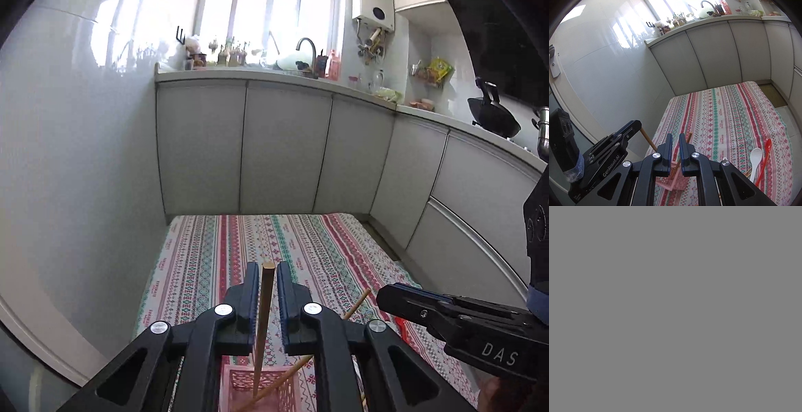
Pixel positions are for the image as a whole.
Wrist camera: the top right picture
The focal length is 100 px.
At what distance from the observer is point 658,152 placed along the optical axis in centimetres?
8.5

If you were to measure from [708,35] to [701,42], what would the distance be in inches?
3.95

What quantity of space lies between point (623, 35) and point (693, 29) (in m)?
0.598

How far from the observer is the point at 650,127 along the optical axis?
0.749m

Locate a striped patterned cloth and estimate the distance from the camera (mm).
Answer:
(723, 114), 402 mm

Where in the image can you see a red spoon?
(765, 157)

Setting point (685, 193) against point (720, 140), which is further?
point (720, 140)

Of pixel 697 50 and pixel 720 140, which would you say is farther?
pixel 697 50

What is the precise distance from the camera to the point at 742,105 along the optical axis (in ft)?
1.246

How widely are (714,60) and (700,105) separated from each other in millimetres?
577

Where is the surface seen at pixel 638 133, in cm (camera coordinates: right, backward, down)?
(-25.8, -62.7, 15.5)

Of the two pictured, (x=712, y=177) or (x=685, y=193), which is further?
(x=685, y=193)

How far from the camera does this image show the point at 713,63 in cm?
81.4

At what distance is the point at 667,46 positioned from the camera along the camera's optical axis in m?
0.797

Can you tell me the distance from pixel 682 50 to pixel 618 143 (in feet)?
3.080

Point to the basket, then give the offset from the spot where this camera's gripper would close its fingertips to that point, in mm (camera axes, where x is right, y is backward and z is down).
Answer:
(675,182), offset (-2, -62, 136)

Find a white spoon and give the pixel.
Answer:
(755, 158)

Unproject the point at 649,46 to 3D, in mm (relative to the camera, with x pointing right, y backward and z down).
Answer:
(-269, -806, -656)

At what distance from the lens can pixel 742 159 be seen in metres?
0.229

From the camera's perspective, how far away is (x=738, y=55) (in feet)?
2.201

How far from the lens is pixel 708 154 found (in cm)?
30.0
